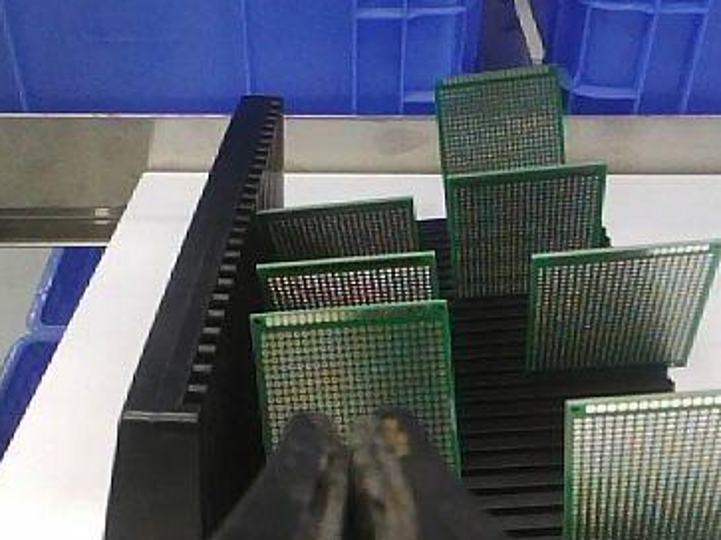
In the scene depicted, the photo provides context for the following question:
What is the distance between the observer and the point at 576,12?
0.582 metres

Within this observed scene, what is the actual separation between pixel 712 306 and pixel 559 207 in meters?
0.137

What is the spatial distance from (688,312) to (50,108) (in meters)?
0.415

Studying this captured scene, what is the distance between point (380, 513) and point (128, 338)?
0.365 meters

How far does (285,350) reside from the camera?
0.298 m

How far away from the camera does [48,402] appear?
1.343ft

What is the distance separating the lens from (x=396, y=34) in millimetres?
571

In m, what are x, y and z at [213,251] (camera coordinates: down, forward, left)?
(-0.006, 0.323, 0.049)

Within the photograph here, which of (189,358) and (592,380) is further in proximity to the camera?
(592,380)

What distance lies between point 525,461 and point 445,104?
0.658 feet

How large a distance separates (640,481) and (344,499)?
0.573 ft

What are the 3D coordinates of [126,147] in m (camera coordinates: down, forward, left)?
(-0.076, 0.604, 0.146)

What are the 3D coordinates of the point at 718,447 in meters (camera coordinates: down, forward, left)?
(0.046, 0.258, -0.093)

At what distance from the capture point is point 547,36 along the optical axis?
659mm

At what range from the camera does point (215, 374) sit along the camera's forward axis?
0.275 metres

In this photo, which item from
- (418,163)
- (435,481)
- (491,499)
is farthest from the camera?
(418,163)

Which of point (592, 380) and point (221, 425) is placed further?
point (592, 380)

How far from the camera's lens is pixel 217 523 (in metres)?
0.282

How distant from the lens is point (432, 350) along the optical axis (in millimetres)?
294

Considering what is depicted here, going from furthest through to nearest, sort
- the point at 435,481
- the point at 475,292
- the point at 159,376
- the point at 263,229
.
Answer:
the point at 475,292 → the point at 263,229 → the point at 159,376 → the point at 435,481

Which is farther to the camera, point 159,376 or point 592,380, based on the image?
point 592,380

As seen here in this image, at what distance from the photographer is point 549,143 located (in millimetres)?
471

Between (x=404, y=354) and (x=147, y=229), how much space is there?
11.15 inches
